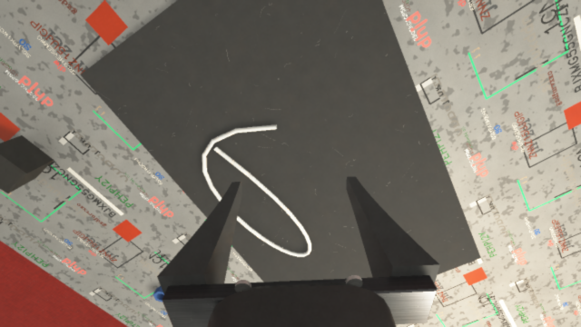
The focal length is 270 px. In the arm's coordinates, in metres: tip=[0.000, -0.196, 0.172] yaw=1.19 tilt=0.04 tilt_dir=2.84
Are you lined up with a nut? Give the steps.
Nut: pixel (159, 294)
Where the gripper would land: (291, 121)
Offset right in the image ≈ -0.197 m
Offset up in the image ≈ -0.239 m
Image right, in the arm's axes = (cos(yaw), sin(yaw)) = (cos(1.19), sin(1.19)) = (0.372, 0.928)
Image up, in the arm's axes = (-sin(yaw), cos(yaw)) = (-0.928, 0.372)
Move = offset right × image right + offset up × image up = -0.197 × (0.372, 0.928) + (-0.239) × (-0.928, 0.372) = (0.149, -0.272) m
Goal = tip + move = (0.000, -0.196) + (0.149, -0.272) = (0.149, -0.468) m
Distance to move = √(0.149² + (-0.272)²) = 0.310 m
Lined up (within 0.02 m)? 0.310 ≥ 0.02, so no
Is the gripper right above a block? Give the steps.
Block: pixel (20, 163)
Where the gripper would land: (291, 121)
Offset right in the image ≈ -0.266 m
Offset up in the image ≈ -0.021 m
Image right, in the arm's axes = (cos(yaw), sin(yaw)) = (cos(1.19), sin(1.19)) = (0.372, 0.928)
Image up, in the arm's axes = (-sin(yaw), cos(yaw)) = (-0.928, 0.372)
Move = offset right × image right + offset up × image up = -0.266 × (0.372, 0.928) + (-0.021) × (-0.928, 0.372) = (-0.079, -0.255) m
Goal = tip + move = (0.000, -0.196) + (-0.079, -0.255) = (-0.079, -0.451) m
Distance to move = √((-0.079)² + (-0.255)²) = 0.267 m
Lined up (within 0.02 m)? 0.267 ≥ 0.02, so no
